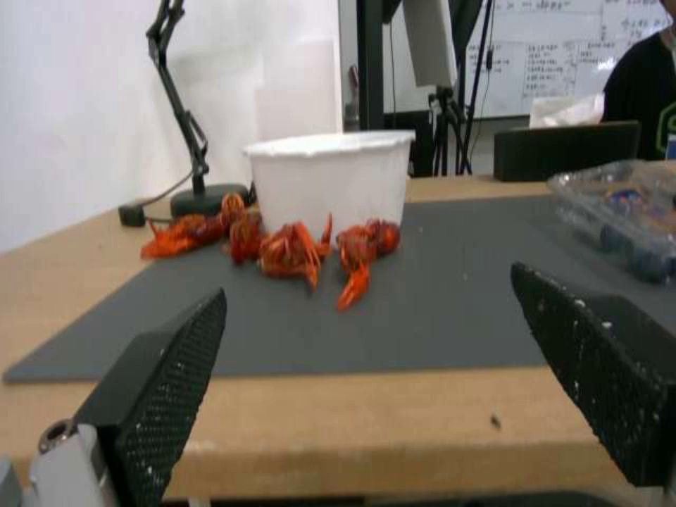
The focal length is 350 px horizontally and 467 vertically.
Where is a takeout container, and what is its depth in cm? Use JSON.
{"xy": [348, 177], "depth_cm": 36.2}
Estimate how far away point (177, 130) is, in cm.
78.7
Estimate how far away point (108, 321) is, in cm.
29.2
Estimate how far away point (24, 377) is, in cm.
23.1
